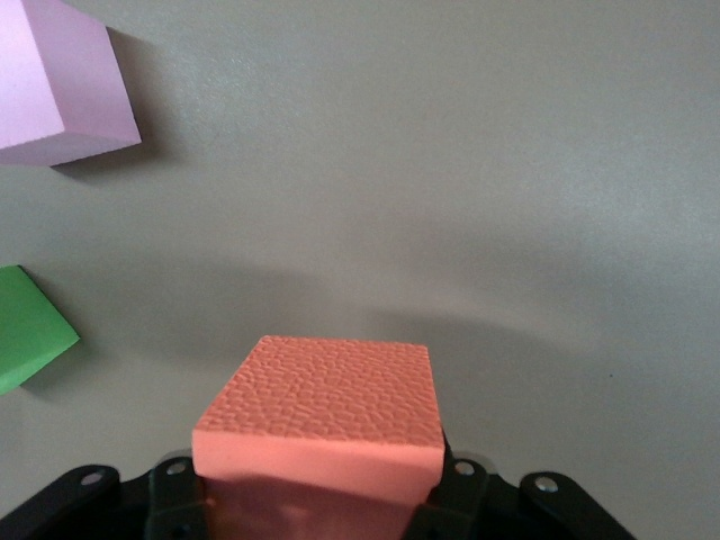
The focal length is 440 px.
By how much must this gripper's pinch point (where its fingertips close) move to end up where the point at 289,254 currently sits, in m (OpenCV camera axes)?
(-0.033, -0.074, 0.092)

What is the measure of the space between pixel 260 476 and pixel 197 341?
181mm

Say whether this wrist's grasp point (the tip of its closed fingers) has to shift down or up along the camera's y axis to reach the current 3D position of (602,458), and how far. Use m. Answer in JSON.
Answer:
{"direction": "down", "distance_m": 0.056}

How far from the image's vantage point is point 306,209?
24.9 cm

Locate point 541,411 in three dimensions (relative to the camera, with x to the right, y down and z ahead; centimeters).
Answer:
(11.2, 8.5, 27.2)

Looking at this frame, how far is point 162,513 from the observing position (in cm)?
8.9

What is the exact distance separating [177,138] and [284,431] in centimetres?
19.7

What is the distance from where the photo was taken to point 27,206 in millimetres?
257

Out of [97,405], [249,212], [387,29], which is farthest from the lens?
[97,405]

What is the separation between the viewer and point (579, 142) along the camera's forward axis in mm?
233

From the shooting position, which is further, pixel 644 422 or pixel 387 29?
pixel 644 422

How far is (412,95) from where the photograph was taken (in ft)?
0.760

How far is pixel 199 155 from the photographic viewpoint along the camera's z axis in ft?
0.804

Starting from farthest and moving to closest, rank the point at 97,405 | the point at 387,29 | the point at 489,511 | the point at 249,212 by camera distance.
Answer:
the point at 97,405
the point at 249,212
the point at 387,29
the point at 489,511

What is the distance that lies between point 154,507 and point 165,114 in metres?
0.214

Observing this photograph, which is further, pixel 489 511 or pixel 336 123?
pixel 336 123

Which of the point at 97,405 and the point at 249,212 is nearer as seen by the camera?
the point at 249,212

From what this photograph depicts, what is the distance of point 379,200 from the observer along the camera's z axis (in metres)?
0.246

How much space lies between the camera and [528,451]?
0.279 metres

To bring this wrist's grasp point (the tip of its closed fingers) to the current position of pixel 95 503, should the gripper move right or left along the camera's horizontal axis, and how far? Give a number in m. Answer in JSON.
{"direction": "left", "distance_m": 0.050}

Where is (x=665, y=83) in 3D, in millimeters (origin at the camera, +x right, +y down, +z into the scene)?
(156, -99, 224)

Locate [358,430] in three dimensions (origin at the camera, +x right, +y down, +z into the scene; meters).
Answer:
(-0.001, 0.039, 0.110)

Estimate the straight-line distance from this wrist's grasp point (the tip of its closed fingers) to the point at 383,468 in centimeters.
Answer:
6.2

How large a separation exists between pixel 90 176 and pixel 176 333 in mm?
105

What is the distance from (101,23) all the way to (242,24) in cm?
7.7

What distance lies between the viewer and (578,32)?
8.67 inches

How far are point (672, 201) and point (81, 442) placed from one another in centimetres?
39.8
